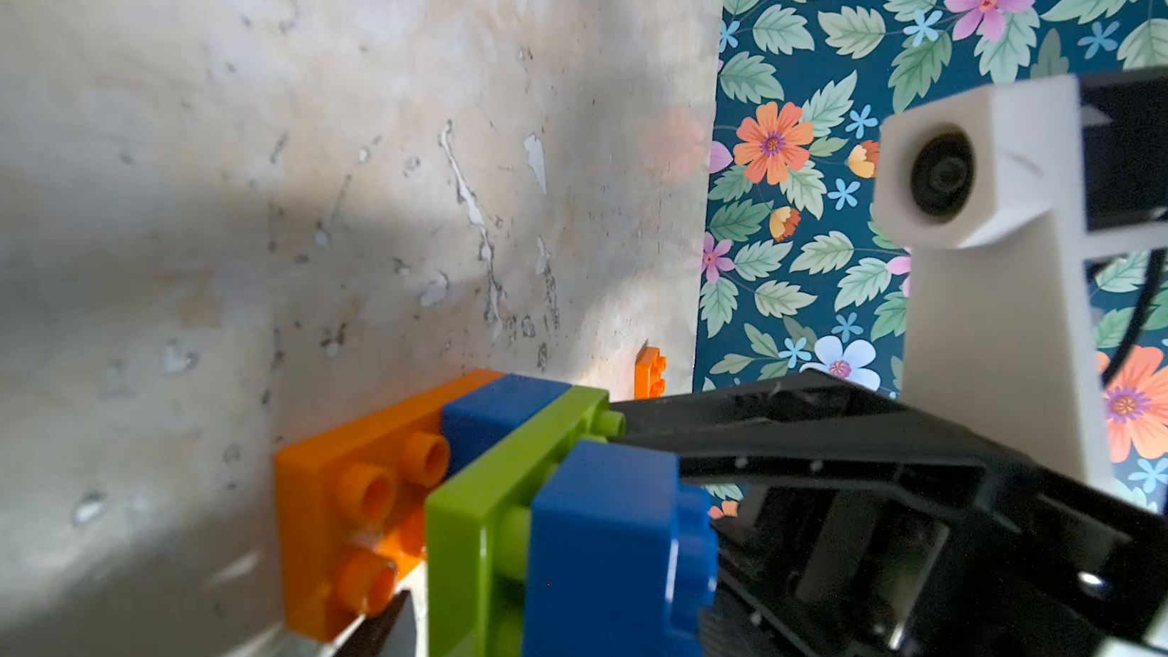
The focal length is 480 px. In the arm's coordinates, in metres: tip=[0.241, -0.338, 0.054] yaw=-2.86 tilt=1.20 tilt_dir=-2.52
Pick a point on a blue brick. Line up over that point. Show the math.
Blue brick: at (474, 432)
Spot straight below the gripper: (392, 565)
Error right in the picture ≈ 0.004 m
Error up in the picture ≈ 0.031 m
Picture right, in the arm's axes = (cos(yaw), sin(yaw)) = (cos(-2.86), sin(-2.86)) = (-0.961, -0.278)
Picture up, in the arm's axes = (-sin(yaw), cos(yaw)) = (0.278, -0.961)
Move = error right × picture right + error up × picture up = 0.004 × (-0.961, -0.278) + 0.031 × (0.278, -0.961) = (0.005, -0.031) m
New position = tip + move = (0.241, -0.338) + (0.005, -0.031) = (0.246, -0.369) m
Length of the move = √(0.005² + (-0.031)²) = 0.031 m
Lined up already (within 0.02 m)? 0.031 ≥ 0.02, so no
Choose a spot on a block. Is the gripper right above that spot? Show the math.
Block: at (355, 476)
Spot straight below the gripper: (392, 565)
Error right in the picture ≈ -0.022 m
Error up in the picture ≈ 0.031 m
Picture right, in the arm's axes = (cos(yaw), sin(yaw)) = (cos(-2.86), sin(-2.86)) = (-0.961, -0.278)
Picture up, in the arm's axes = (-sin(yaw), cos(yaw)) = (0.278, -0.961)
Move = error right × picture right + error up × picture up = -0.022 × (-0.961, -0.278) + 0.031 × (0.278, -0.961) = (0.030, -0.024) m
New position = tip + move = (0.241, -0.338) + (0.030, -0.024) = (0.271, -0.362) m
Length of the move = √(0.030² + (-0.024)²) = 0.038 m
Lined up (within 0.02 m)? 0.038 ≥ 0.02, so no
